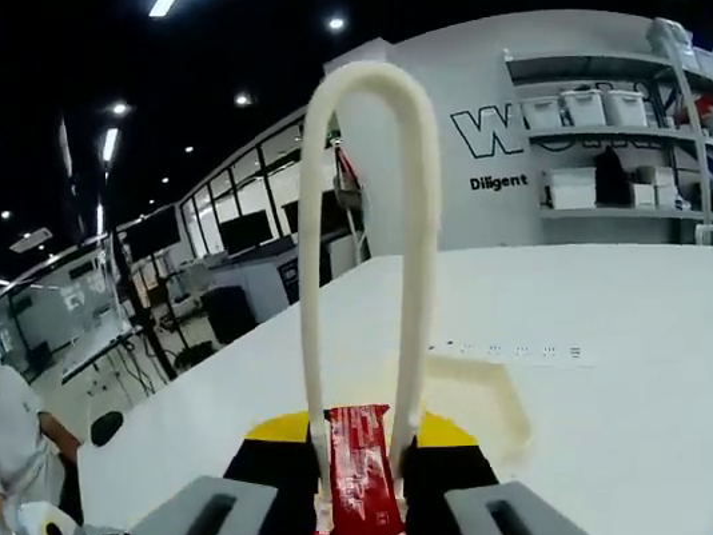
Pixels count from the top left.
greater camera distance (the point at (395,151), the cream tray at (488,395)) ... the point at (395,151)
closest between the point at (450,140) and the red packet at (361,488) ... the red packet at (361,488)
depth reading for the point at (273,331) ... 0.7 meters
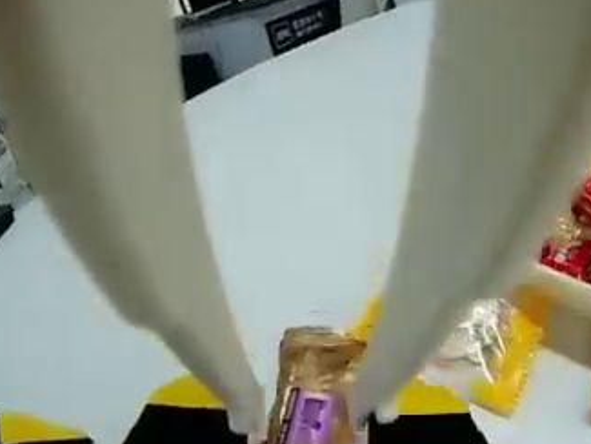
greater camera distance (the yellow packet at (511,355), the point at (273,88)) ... the point at (273,88)
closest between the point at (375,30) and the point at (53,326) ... the point at (53,326)
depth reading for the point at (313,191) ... 0.3 meters
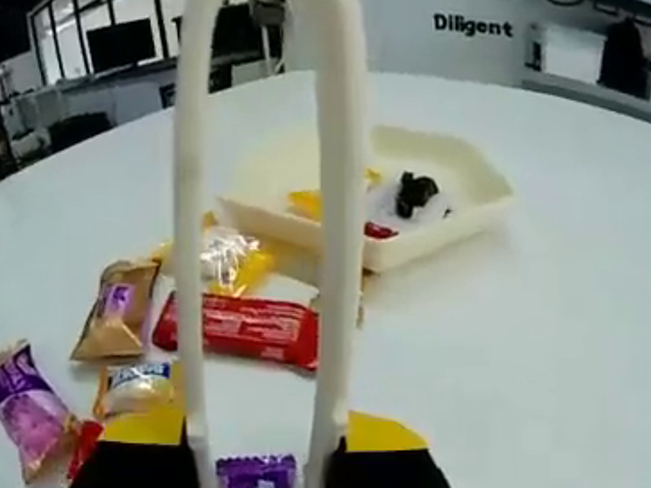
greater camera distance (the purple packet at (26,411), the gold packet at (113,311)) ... the gold packet
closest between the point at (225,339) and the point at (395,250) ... the point at (225,339)
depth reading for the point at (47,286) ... 0.2 meters
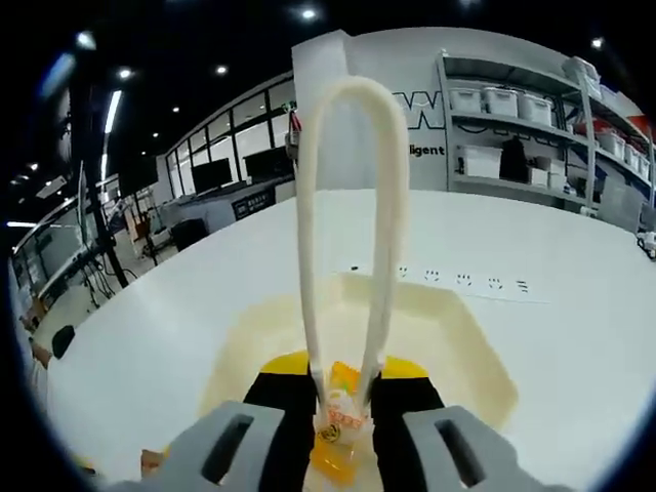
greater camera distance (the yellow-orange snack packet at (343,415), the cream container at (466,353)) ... the cream container
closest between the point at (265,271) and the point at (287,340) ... the point at (287,340)
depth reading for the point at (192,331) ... 0.2 meters
